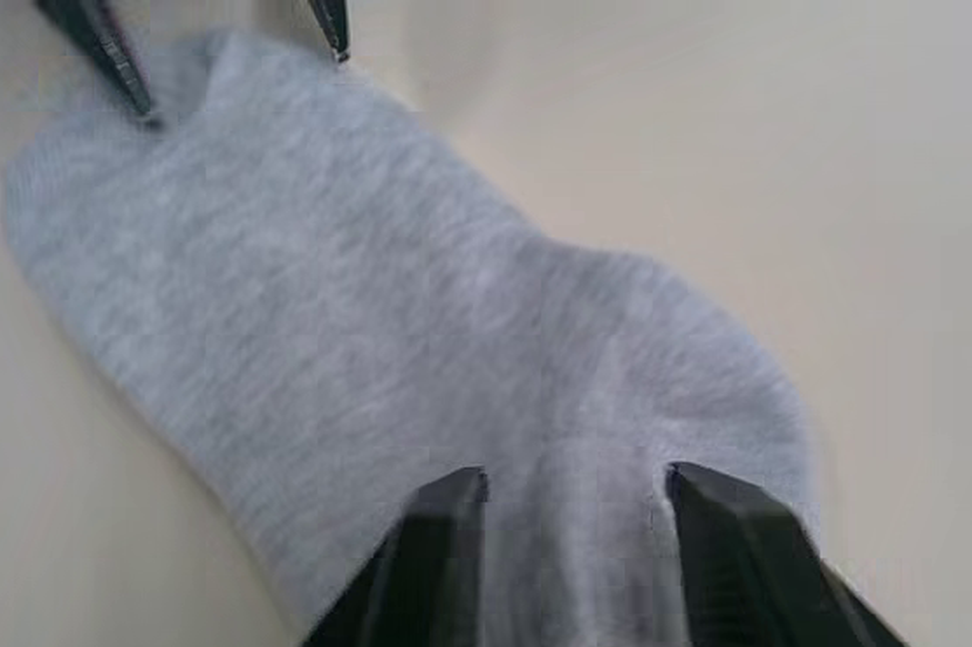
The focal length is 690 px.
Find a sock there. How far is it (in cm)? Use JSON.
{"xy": [417, 365], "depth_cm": 12.9}
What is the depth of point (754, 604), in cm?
6.6
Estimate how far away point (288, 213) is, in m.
0.151
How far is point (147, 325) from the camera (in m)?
0.145
